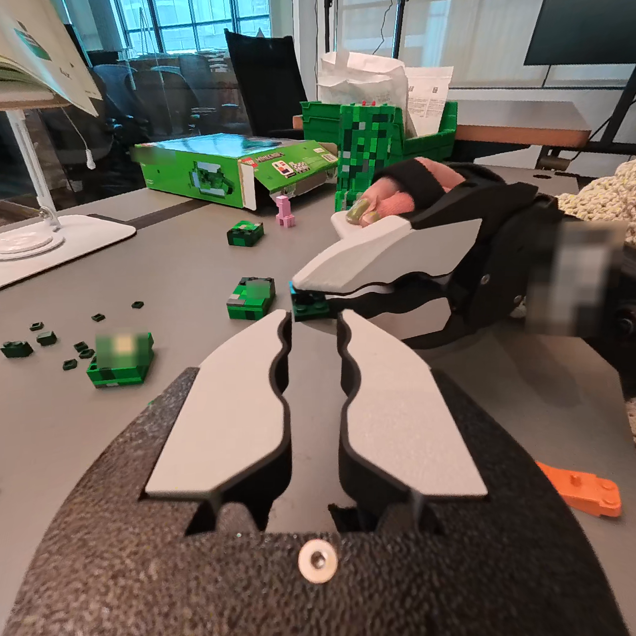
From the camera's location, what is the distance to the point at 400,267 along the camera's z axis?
0.149 meters

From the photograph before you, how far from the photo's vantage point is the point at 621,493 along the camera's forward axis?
16.4cm

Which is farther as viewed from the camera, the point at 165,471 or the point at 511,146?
the point at 511,146

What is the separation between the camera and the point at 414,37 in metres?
3.547

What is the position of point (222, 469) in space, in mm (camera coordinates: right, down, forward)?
(-20, 32, 65)

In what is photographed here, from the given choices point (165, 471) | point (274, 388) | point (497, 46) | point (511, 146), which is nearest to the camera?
point (165, 471)

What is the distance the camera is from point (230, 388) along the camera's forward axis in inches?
3.36

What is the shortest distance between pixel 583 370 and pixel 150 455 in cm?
28.8

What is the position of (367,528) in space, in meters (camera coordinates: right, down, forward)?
(0.024, 0.102, 0.149)

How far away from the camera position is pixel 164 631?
0.040 m

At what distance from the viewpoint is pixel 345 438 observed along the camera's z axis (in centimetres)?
7.3

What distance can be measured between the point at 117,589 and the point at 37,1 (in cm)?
62.2

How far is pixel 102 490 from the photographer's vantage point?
0.197 feet

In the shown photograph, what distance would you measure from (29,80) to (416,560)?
52.9cm

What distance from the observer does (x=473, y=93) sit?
351.5cm

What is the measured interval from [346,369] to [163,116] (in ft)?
13.294
